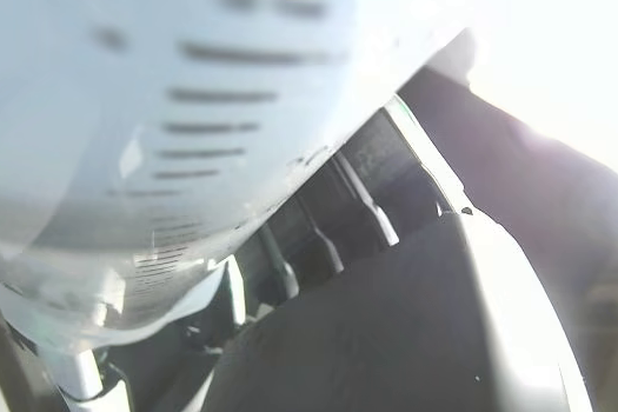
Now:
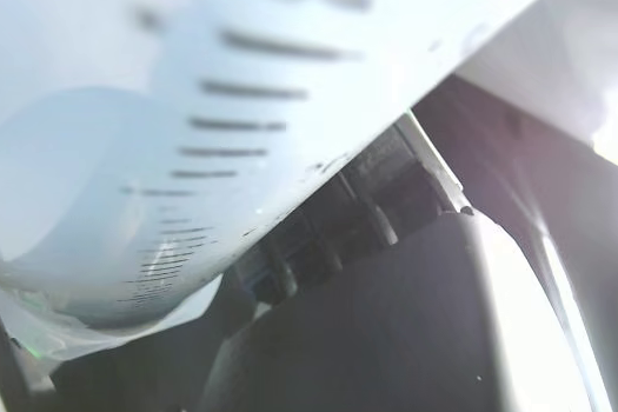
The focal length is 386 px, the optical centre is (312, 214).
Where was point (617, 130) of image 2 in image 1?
[484, 76]
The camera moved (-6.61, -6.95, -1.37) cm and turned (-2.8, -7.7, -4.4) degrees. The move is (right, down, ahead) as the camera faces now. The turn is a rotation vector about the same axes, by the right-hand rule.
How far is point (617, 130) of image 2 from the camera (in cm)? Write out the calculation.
In image 1: (484, 76)
Lens distortion: small
Without the rotation = (484, 76) rotated by (2.8, 7.7, 4.4) degrees = (567, 60)
Parallax in y = 60 - 130 = -70 px
Pixels from centre = 60 - 214 = -154 px
Depth = (focal length × move down - pixels from centre × move ahead) / parallax = (386 × (-6.95) - (-154) × (-1.37)) / (-70) = (-2682.7 - 210.98) / (-70) = -2893.68 / (-70) = 41.3 cm
